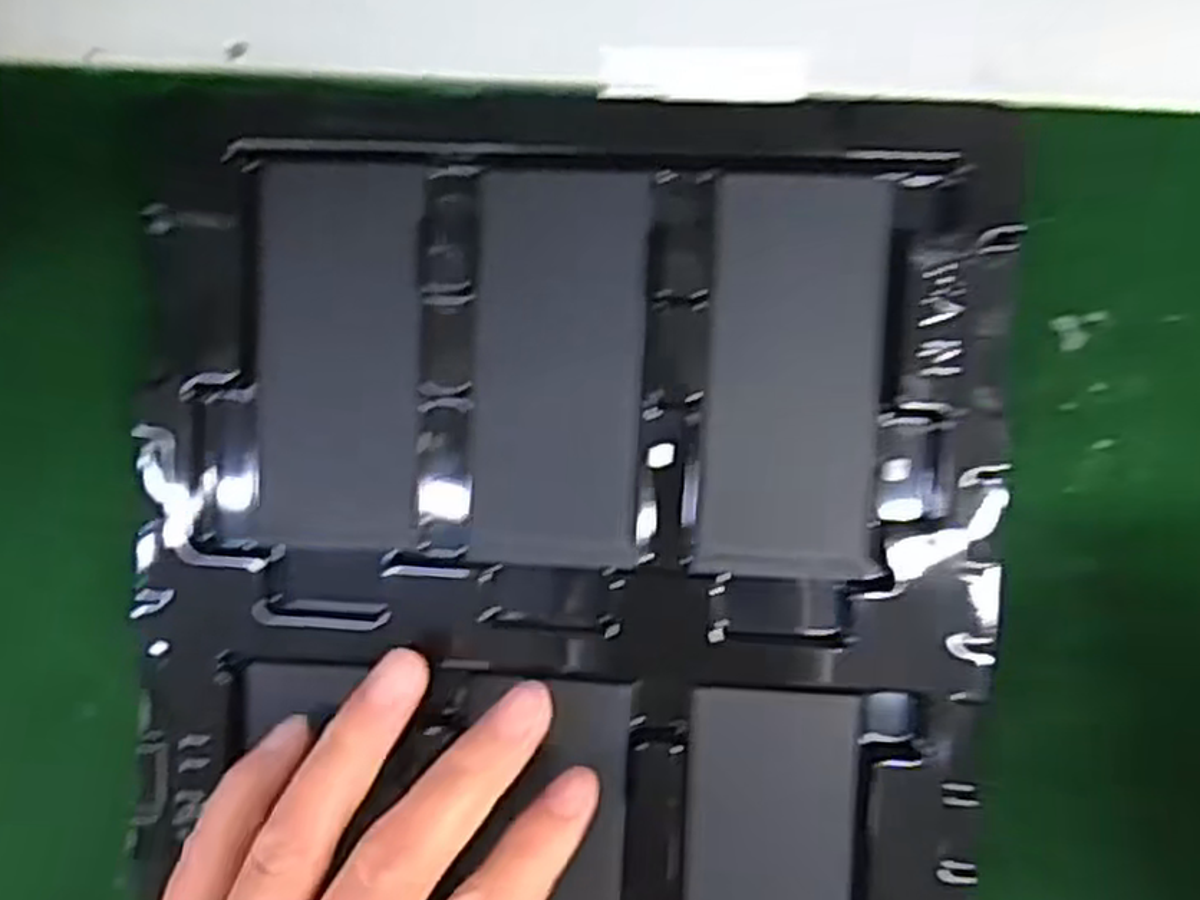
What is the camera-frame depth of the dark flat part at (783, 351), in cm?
24.8
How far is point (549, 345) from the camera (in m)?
0.251
